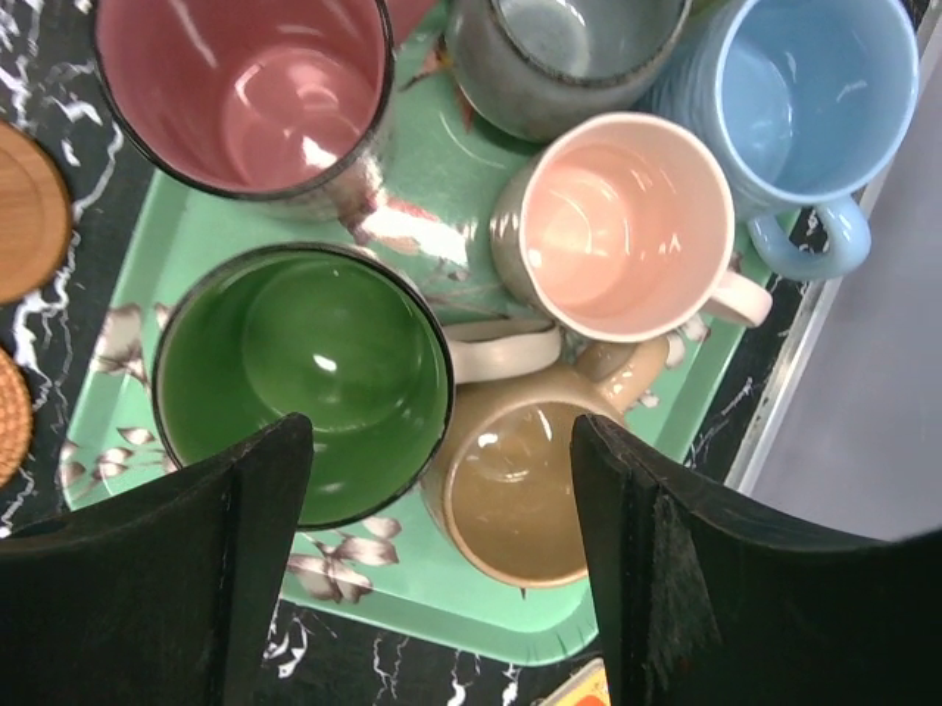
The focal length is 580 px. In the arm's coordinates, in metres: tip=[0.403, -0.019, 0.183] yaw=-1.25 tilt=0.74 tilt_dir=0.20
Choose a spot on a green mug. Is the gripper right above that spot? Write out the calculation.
Green mug: at (312, 330)
Where the gripper would land: (416, 350)
Gap right in the picture ≈ -0.051 m
Gap up in the picture ≈ 0.011 m
Picture right, in the arm's axes = (cos(yaw), sin(yaw)) = (cos(-1.25), sin(-1.25)) = (0.315, -0.949)
Picture up, in the arm's axes = (-sin(yaw), cos(yaw)) = (0.949, 0.315)
Move = gap right * picture right + gap up * picture up = -0.051 * (0.315, -0.949) + 0.011 * (0.949, 0.315) = (-0.006, 0.052) m
New position = tip + move = (0.403, -0.019) + (-0.006, 0.052) = (0.397, 0.033) m
Distance to move = sqrt((-0.006)^2 + 0.052^2) = 0.052 m
Lined up (within 0.02 m)? 0.052 >= 0.02, so no
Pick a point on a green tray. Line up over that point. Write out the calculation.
Green tray: at (387, 572)
Where the gripper would land: (416, 350)
Gap right in the picture ≈ -0.016 m
Gap up in the picture ≈ -0.132 m
Picture right, in the arm's axes = (cos(yaw), sin(yaw)) = (cos(-1.25), sin(-1.25)) = (0.315, -0.949)
Picture up, in the arm's axes = (-sin(yaw), cos(yaw)) = (0.949, 0.315)
Move = gap right * picture right + gap up * picture up = -0.016 * (0.315, -0.949) + (-0.132) * (0.949, 0.315) = (-0.130, -0.026) m
New position = tip + move = (0.403, -0.019) + (-0.130, -0.026) = (0.273, -0.045) m
Distance to move = sqrt((-0.130)^2 + (-0.026)^2) = 0.133 m
Already lined up (within 0.02 m)? 0.133 >= 0.02, so no
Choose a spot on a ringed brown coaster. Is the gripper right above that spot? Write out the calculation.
Ringed brown coaster: at (34, 197)
Where the gripper would land: (416, 350)
Gap right in the picture ≈ -0.179 m
Gap up in the picture ≈ 0.074 m
Picture right, in the arm's axes = (cos(yaw), sin(yaw)) = (cos(-1.25), sin(-1.25)) = (0.315, -0.949)
Picture up, in the arm's axes = (-sin(yaw), cos(yaw)) = (0.949, 0.315)
Move = gap right * picture right + gap up * picture up = -0.179 * (0.315, -0.949) + 0.074 * (0.949, 0.315) = (0.014, 0.193) m
New position = tip + move = (0.403, -0.019) + (0.014, 0.193) = (0.417, 0.174) m
Distance to move = sqrt(0.014^2 + 0.193^2) = 0.194 m
Lined up (within 0.02 m)? 0.194 >= 0.02, so no
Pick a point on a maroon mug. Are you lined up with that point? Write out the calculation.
Maroon mug: at (253, 99)
Where the gripper would land: (416, 350)
Gap right in the picture ≈ -0.075 m
Gap up in the picture ≈ 0.121 m
Picture right, in the arm's axes = (cos(yaw), sin(yaw)) = (cos(-1.25), sin(-1.25)) = (0.315, -0.949)
Picture up, in the arm's axes = (-sin(yaw), cos(yaw)) = (0.949, 0.315)
Move = gap right * picture right + gap up * picture up = -0.075 * (0.315, -0.949) + 0.121 * (0.949, 0.315) = (0.091, 0.109) m
New position = tip + move = (0.403, -0.019) + (0.091, 0.109) = (0.494, 0.090) m
Distance to move = sqrt(0.091^2 + 0.109^2) = 0.142 m
Lined up (within 0.02 m)? 0.142 >= 0.02, so no
